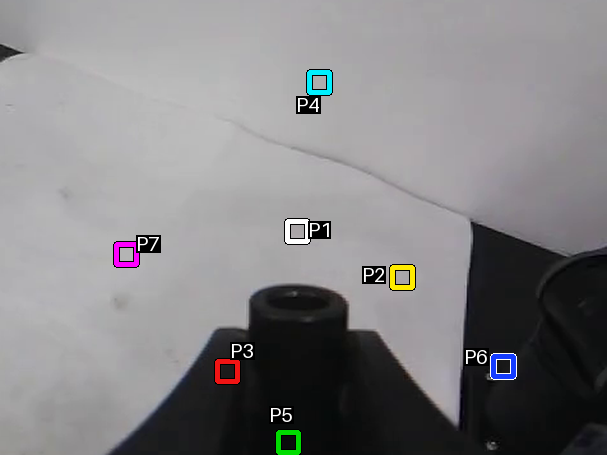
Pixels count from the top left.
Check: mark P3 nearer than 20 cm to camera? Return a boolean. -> true
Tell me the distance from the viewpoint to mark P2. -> Somewhere near 62.6 cm.
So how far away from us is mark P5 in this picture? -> That's 10.5 cm.
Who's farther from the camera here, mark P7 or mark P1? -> I'd go with mark P1.
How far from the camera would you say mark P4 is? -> Maybe 67.1 cm.
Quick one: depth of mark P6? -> Looks like 56.3 cm.
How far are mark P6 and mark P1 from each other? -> 22.5 cm
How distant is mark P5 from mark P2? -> It's about 53.1 cm.
